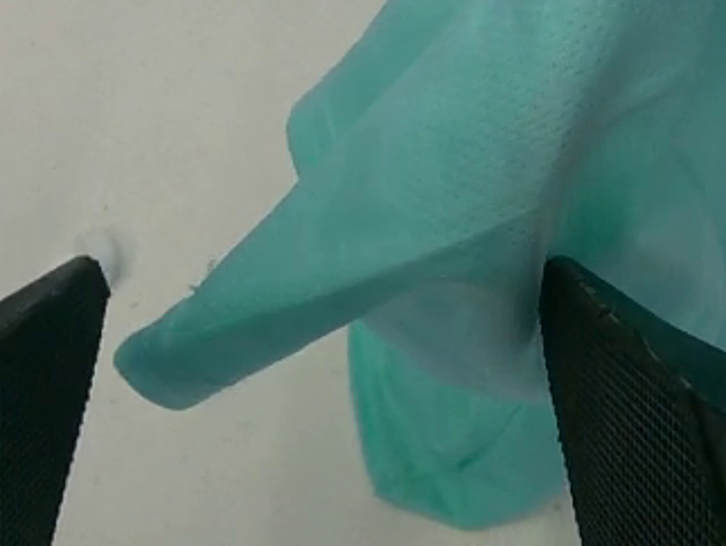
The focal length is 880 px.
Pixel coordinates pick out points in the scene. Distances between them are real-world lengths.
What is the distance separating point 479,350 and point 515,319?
0.010 metres

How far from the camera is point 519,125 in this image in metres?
0.125

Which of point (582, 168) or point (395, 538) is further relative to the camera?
point (395, 538)

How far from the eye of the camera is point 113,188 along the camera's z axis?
579 millimetres

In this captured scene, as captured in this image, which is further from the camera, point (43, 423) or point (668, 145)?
point (668, 145)

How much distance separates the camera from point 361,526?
465 millimetres

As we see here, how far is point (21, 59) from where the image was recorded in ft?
2.105

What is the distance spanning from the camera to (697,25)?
136mm

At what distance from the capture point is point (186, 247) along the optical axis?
55.0cm

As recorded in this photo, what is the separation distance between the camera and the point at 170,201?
564 mm

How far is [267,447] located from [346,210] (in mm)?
373

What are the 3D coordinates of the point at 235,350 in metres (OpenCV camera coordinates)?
(-0.021, 0.012, 0.144)

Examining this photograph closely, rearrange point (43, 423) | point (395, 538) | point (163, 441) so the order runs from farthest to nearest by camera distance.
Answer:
point (163, 441)
point (395, 538)
point (43, 423)

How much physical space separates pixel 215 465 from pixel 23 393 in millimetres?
389

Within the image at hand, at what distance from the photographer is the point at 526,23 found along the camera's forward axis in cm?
12.5

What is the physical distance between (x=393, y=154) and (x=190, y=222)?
0.436 m

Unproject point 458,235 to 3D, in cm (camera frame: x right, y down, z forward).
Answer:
(1.4, -0.6, 13.1)

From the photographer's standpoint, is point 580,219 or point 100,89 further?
point 100,89

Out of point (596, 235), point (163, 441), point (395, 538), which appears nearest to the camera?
point (596, 235)

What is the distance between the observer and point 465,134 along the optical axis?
0.128 metres

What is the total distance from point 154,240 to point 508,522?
27.1 centimetres

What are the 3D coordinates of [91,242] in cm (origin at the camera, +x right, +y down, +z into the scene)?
(-17.4, -2.0, 56.4)
